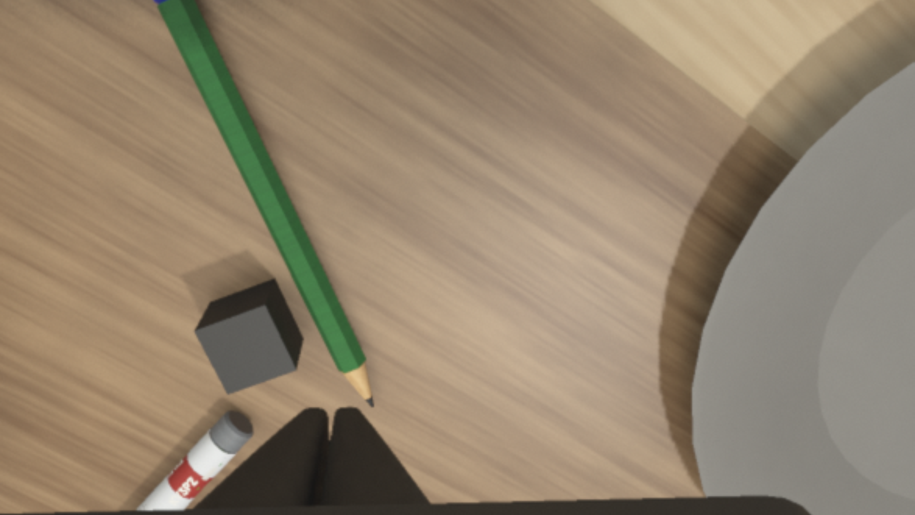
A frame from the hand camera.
the cube at 250,336 side-to-side offset from the gripper axis ... left: 3 centimetres
fingertips to the pencil at 250,153 ... 12 centimetres
finger-to-marker at 201,464 gap ... 15 centimetres
the spot at pixel 240,319 vs the spot at pixel 579,89 nearest fingers ... the spot at pixel 240,319
fingertip plane to the cube at 250,336 ... 10 centimetres
